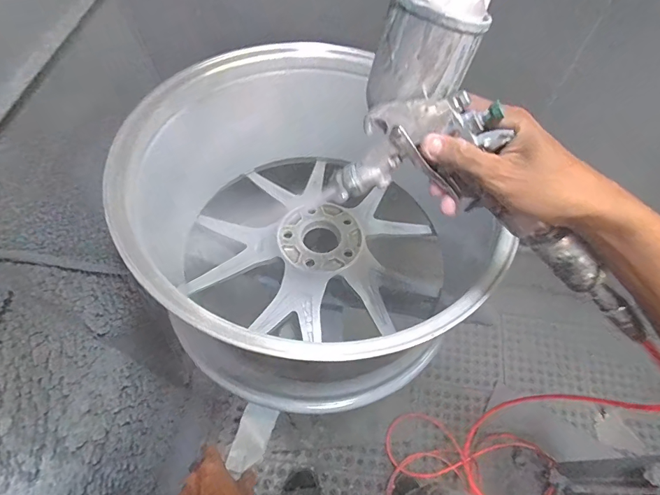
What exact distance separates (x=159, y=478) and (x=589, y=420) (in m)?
1.353

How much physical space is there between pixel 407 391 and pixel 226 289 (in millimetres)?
681

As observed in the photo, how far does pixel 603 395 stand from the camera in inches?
56.61

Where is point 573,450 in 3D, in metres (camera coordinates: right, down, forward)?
(0.836, 0.695, 1.334)

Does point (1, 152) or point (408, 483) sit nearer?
point (1, 152)

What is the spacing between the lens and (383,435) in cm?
129.2

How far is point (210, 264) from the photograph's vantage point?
2.686ft

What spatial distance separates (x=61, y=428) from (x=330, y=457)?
30.71 inches

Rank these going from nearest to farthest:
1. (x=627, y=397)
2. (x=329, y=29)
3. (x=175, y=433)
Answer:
(x=329, y=29) → (x=175, y=433) → (x=627, y=397)

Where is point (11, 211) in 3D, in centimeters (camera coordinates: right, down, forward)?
(-46.5, -5.3, 64.6)

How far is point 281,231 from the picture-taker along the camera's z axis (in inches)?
27.73

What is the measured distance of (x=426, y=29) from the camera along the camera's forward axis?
28.5cm

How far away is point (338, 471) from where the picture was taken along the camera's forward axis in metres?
1.260

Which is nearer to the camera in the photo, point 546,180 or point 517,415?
point 546,180

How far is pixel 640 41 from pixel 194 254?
0.731m

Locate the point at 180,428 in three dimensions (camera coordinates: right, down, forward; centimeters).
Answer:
(-43.6, 53.7, 125.4)

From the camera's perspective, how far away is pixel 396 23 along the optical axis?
0.977 feet

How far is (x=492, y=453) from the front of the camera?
126.3 centimetres

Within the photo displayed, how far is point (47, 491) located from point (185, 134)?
2.084 ft

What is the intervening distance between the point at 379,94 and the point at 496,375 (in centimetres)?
134.9

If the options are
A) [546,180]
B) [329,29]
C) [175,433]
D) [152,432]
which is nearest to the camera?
[546,180]

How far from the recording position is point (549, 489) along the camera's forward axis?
1213 millimetres
